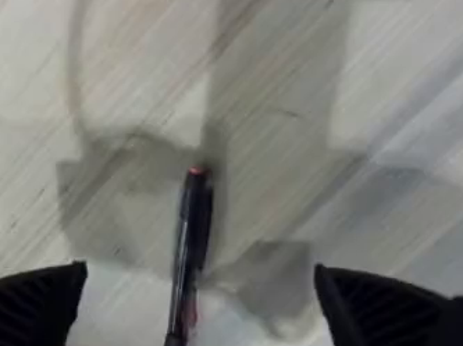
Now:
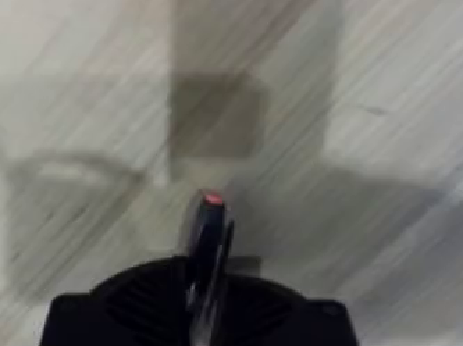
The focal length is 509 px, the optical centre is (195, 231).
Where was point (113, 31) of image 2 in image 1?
[91, 49]
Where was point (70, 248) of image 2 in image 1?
[56, 218]
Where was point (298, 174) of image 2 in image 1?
[234, 161]
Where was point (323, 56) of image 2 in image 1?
[249, 70]
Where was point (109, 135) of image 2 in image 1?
[88, 128]
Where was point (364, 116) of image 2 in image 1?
[283, 116]
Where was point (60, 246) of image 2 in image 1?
[48, 217]
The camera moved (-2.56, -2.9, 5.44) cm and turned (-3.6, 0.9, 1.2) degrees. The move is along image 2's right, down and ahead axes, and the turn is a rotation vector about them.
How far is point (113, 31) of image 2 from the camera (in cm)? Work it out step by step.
Match in image 1: (91, 49)
Lens distortion: small
Without the rotation = (91, 49) rotated by (3.6, -0.9, -1.2) degrees = (76, 14)
Parallax in x = 76 − 113 = -37 px
Pixels from centre = 76 − 195 = -119 px
Depth = (focal length × move right − pixels from centre × move ahead) ÷ parallax = (509 × (-2.56) − (-119) × 5.44) ÷ (-37) = (-1303.04 − (-647.36)) ÷ (-37) = -655.68 ÷ (-37) = 17.7 cm
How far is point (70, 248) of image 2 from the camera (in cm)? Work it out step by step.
Match in image 1: (56, 218)
Lens distortion: small
Without the rotation = (56, 218) rotated by (3.6, -0.9, -1.2) degrees = (46, 189)
Parallax in y = 189 − 248 = -59 px
Pixels from centre = 189 − 231 = -42 px
Depth = (focal length × move down − pixels from centre × move ahead) ÷ parallax = (509 × (-2.9) − (-42) × 5.44) ÷ (-59) = (-1476.1 − (-228.48)) ÷ (-59) = -1247.62 ÷ (-59) = 21.1 cm
